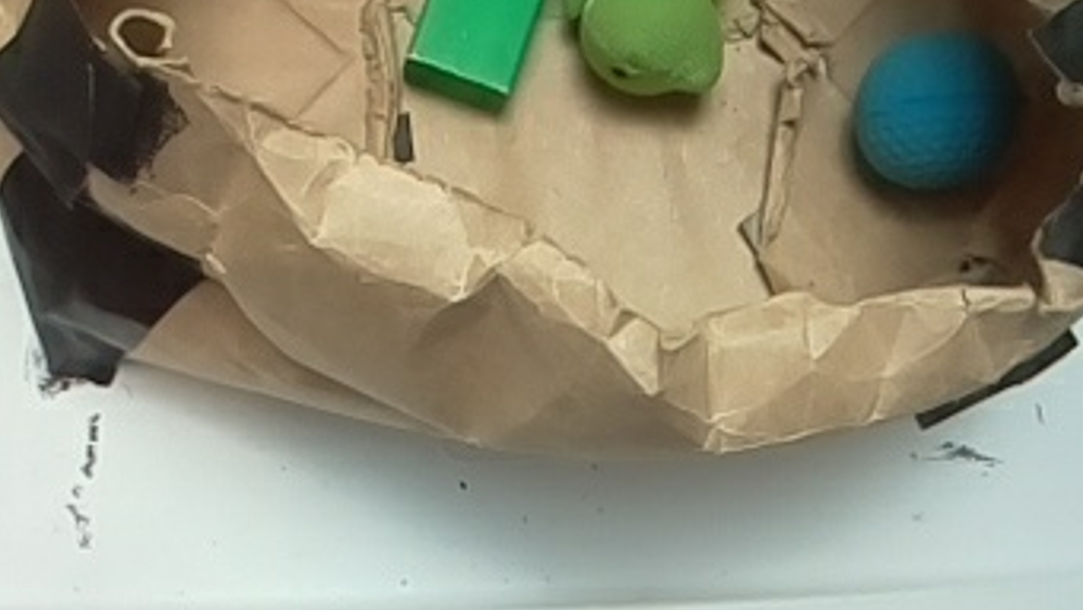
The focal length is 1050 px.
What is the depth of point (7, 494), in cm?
28.3
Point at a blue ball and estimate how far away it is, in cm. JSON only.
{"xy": [938, 103], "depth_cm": 25.2}
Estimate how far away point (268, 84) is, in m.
0.292
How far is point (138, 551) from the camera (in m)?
0.281
